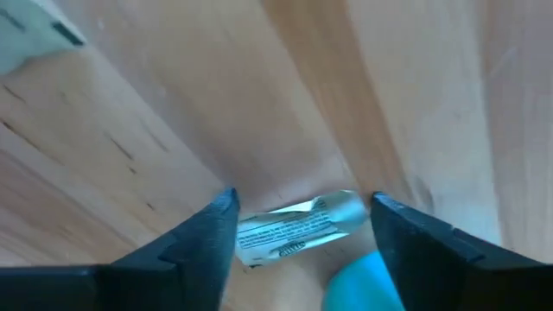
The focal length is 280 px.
Prompt: Depth order question: does the spot at pixel 337,79 come after the spot at pixel 111,188 going away from the camera?
[a] No
[b] Yes
Response: [a] No

Prompt: Roughly how far is the spot at pixel 267,77 from the spot at pixel 111,188 in the actual scene?
[a] 3.5 cm
[b] 6.8 cm
Response: [b] 6.8 cm

Prompt: Please determine how far apart the spot at pixel 337,79 and the spot at pixel 49,137 are.
[a] 48.9 cm
[b] 27.1 cm
[c] 8.3 cm
[d] 15.0 cm
Response: [c] 8.3 cm

Prompt: Calculate the distance from the spot at pixel 105,57 to the spot at pixel 309,155.
[a] 5.8 cm
[b] 1.8 cm
[c] 3.3 cm
Response: [a] 5.8 cm

Prompt: What distance separates the spot at pixel 267,77 from the camera?
[a] 1.7 cm
[b] 6.8 cm
[c] 3.4 cm
[d] 13.6 cm
Response: [b] 6.8 cm

Prompt: what depth is the spot at pixel 200,270 at
[a] 14.7 cm
[b] 3.3 cm
[c] 7.0 cm
[d] 1.6 cm
Response: [c] 7.0 cm

